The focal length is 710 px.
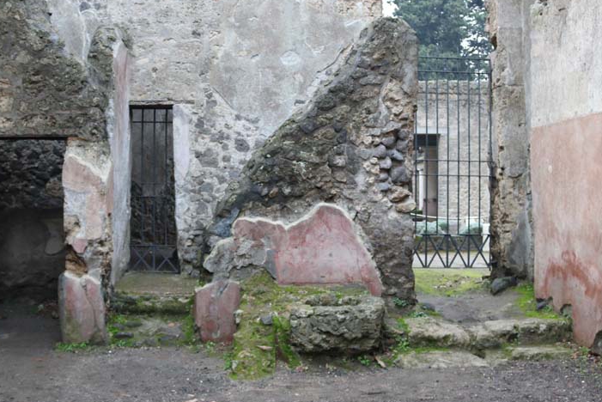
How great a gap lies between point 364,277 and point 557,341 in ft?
5.35

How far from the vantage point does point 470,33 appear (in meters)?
24.8

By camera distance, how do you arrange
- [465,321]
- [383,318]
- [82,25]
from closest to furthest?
1. [383,318]
2. [465,321]
3. [82,25]

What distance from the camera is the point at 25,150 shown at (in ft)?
24.8

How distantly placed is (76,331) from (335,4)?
4.43 metres

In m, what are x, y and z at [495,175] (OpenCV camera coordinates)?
(2.20, -0.29, 8.11)

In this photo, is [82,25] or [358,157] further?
[82,25]

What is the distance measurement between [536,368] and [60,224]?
4960 mm

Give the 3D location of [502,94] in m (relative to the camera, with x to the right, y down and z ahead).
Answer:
(2.22, -1.17, 7.85)

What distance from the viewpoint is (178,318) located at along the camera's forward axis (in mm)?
6215

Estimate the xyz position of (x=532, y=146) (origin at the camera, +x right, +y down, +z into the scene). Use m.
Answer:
(2.20, -0.52, 6.80)

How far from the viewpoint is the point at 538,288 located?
22.0 feet

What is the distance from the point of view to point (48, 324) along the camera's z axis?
6.53 metres

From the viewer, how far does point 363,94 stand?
5.84m

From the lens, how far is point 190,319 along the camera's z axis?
19.8 ft

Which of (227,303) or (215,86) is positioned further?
(215,86)

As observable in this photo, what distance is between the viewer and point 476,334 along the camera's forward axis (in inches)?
221

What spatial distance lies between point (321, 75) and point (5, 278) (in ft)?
13.1

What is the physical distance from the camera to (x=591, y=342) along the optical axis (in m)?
5.51

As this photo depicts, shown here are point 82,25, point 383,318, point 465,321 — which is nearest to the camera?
point 383,318

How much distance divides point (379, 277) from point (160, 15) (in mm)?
3817

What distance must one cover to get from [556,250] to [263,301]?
2.61m
